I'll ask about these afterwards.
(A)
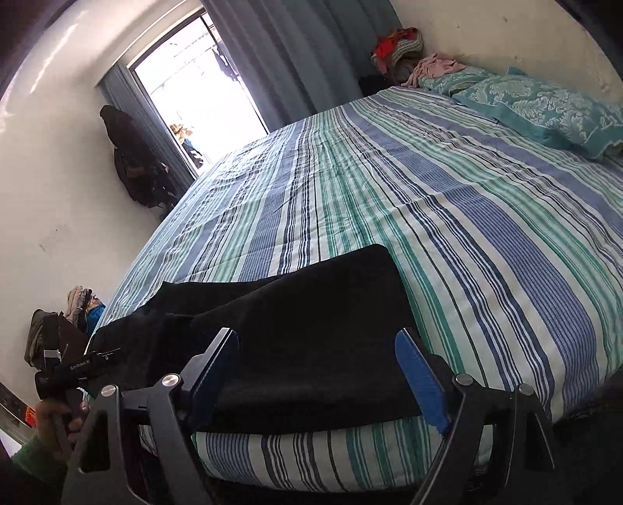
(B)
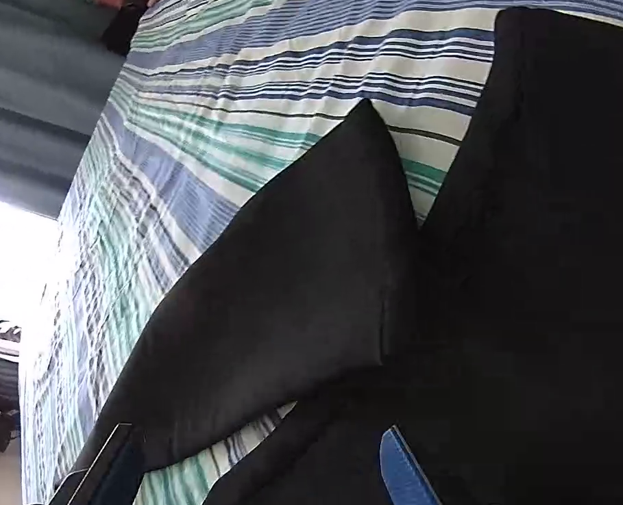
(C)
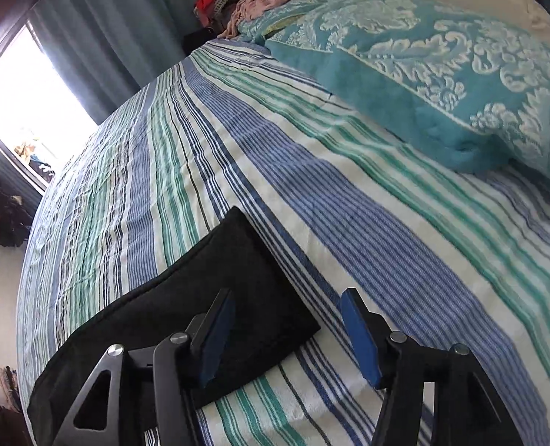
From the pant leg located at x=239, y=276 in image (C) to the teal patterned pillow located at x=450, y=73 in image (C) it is 0.251 meters.
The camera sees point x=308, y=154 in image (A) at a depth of 0.747 meters.
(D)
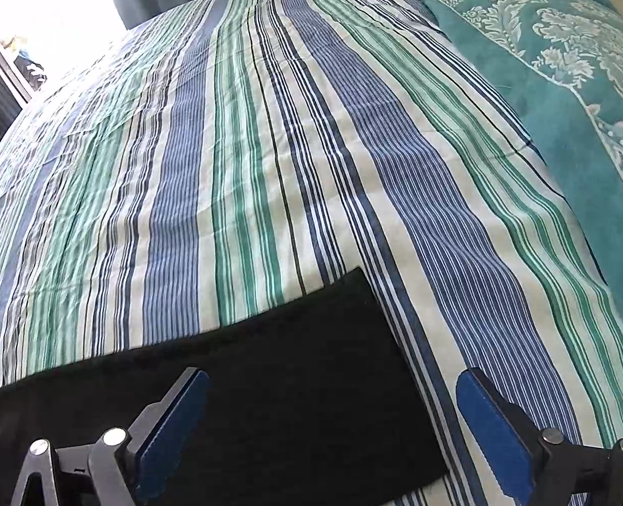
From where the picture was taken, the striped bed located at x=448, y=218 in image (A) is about 0.266 meters away.
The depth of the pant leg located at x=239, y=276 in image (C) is 0.170 meters.
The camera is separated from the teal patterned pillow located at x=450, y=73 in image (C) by 0.118 meters.
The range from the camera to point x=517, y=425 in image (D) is 0.062 meters.
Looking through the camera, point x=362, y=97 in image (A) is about 1.779 meters away.
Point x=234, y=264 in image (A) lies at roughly 0.389 meters from the camera.
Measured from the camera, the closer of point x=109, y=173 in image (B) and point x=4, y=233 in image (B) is point x=109, y=173 in image (B).
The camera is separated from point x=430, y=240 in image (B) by 0.149 meters.
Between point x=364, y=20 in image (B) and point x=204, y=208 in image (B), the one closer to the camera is point x=364, y=20 in image (B).
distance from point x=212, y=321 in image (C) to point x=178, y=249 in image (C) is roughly 0.154 meters
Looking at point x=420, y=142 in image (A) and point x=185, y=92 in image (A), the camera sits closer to point x=420, y=142 in image (A).
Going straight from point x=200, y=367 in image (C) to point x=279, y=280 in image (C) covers 0.102 meters.
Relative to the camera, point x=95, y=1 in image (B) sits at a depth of 1.713 meters.
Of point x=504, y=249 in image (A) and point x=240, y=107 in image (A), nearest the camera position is point x=504, y=249 in image (A).
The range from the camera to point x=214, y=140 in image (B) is 0.402 meters.
